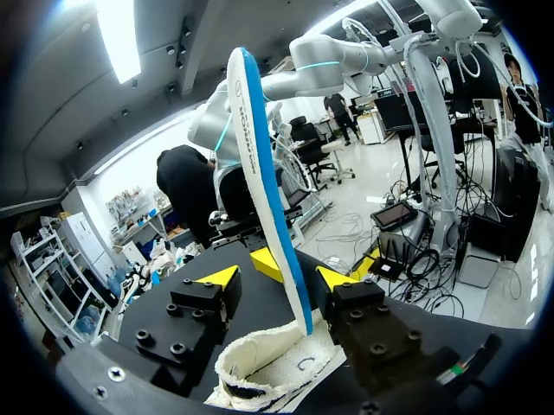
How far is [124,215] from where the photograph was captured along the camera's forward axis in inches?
134.04

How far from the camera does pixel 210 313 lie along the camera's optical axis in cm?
6.5

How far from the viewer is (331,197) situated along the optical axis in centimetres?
226.2

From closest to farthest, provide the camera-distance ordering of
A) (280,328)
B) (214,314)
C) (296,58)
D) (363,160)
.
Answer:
1. (214,314)
2. (280,328)
3. (296,58)
4. (363,160)

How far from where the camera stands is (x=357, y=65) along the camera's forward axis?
427 millimetres

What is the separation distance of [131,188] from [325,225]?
15.070 ft

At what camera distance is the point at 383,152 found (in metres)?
2.82

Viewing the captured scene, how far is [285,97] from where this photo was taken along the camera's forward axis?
483 millimetres

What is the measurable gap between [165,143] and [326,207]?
13.898 feet

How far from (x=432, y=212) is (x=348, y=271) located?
708 mm

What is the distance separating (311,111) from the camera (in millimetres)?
4706

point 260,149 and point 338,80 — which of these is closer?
point 260,149

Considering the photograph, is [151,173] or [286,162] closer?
[286,162]

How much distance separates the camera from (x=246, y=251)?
52.9 centimetres

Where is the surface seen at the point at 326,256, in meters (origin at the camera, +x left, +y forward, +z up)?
(-0.393, 1.417, -0.436)

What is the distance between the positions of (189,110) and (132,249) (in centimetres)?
353.0

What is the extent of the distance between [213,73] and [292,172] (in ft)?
12.93

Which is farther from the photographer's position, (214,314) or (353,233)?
(353,233)

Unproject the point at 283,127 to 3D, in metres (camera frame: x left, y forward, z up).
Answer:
(-0.047, 1.657, 0.727)

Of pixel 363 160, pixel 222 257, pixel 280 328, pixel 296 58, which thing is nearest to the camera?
pixel 280 328

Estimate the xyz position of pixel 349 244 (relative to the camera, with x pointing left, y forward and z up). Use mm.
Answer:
(-587, 1417, -343)

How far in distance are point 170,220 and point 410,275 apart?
4552mm

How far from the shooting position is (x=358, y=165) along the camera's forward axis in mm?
2788
